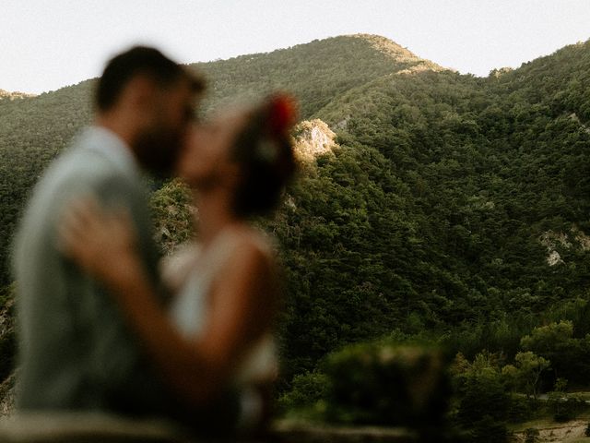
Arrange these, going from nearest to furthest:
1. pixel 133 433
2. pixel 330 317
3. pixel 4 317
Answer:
pixel 133 433 < pixel 4 317 < pixel 330 317

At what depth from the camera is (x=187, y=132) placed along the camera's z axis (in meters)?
2.05

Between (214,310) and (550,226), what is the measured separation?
7409 cm

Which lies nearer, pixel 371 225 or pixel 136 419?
pixel 136 419

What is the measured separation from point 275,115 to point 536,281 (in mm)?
67891

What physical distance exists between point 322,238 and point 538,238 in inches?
1007

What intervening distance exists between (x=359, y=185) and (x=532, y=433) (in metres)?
38.7

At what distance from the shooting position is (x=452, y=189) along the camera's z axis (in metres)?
78.6

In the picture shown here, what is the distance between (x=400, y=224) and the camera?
69625 millimetres

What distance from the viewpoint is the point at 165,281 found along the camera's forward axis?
2066 millimetres

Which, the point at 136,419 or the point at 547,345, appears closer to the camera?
the point at 136,419

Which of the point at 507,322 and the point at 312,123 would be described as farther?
the point at 312,123

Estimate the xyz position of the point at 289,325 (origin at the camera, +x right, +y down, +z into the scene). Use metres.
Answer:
(-0.42, 8.57, 52.75)

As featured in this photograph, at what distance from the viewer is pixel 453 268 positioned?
223 feet

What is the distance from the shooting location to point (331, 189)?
67.8m

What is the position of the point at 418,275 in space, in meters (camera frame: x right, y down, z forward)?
(12.52, 5.49, 64.94)

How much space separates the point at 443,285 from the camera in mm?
64750

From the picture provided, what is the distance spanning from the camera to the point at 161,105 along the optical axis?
201 cm

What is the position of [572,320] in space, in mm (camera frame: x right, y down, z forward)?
(23662, 8437, 54344)

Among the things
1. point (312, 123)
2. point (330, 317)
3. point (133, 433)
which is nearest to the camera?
point (133, 433)

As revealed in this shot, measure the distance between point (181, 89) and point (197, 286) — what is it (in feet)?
2.16

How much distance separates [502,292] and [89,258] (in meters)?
66.5

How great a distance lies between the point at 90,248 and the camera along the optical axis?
165 cm
